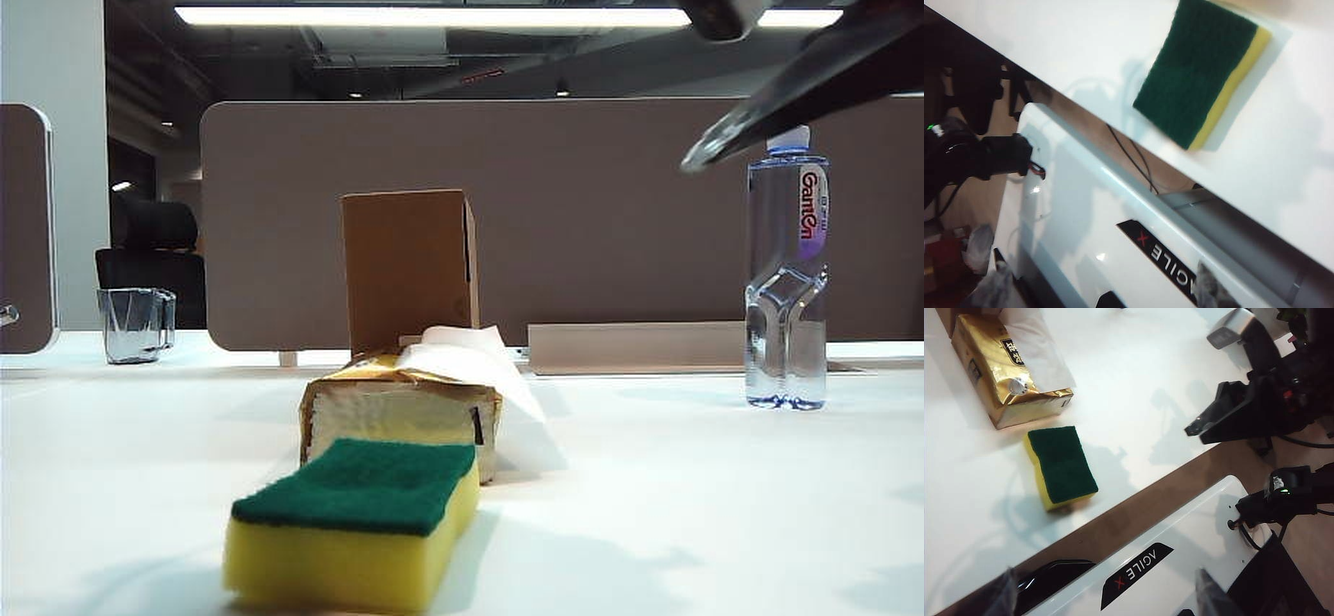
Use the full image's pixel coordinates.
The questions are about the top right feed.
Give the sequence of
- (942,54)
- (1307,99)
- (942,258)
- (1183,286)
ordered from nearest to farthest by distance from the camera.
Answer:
(1307,99)
(1183,286)
(942,54)
(942,258)

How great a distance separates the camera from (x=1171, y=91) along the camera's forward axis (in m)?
0.24

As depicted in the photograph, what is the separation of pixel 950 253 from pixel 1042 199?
336.0 centimetres

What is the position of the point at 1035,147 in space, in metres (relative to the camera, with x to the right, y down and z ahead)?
(-0.154, -0.008, 0.465)

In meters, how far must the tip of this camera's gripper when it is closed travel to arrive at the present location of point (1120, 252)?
0.26

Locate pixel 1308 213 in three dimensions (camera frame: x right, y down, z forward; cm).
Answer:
(12.2, 4.2, 20.3)

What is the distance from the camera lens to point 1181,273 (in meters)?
0.29

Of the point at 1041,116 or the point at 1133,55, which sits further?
the point at 1041,116

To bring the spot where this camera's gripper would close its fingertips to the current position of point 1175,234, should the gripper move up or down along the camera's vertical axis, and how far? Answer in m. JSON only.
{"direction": "down", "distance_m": 0.045}

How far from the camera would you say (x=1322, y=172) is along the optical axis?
0.20 metres

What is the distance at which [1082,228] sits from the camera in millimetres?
394

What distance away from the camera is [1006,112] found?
224.6 centimetres

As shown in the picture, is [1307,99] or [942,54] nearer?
[1307,99]

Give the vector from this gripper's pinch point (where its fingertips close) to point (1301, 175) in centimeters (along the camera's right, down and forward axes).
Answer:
(12.7, -2.2, 10.9)

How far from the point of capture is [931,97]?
1395 mm

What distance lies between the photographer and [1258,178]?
8.86 inches

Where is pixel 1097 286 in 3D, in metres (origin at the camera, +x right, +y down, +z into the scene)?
(-0.046, 0.173, 0.381)

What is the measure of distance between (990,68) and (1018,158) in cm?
140.5

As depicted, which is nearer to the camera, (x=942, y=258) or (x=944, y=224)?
(x=942, y=258)

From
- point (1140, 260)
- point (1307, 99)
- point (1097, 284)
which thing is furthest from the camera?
point (1097, 284)

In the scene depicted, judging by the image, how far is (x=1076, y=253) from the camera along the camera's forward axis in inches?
16.06

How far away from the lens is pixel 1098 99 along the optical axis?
0.35m

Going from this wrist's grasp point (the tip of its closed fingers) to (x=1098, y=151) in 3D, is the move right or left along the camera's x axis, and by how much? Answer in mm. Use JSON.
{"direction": "left", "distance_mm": 38}

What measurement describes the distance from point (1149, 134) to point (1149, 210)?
0.08m

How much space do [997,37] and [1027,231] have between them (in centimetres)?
35.1

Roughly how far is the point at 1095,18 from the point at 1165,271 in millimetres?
292

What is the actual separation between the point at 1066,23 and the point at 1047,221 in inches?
11.33
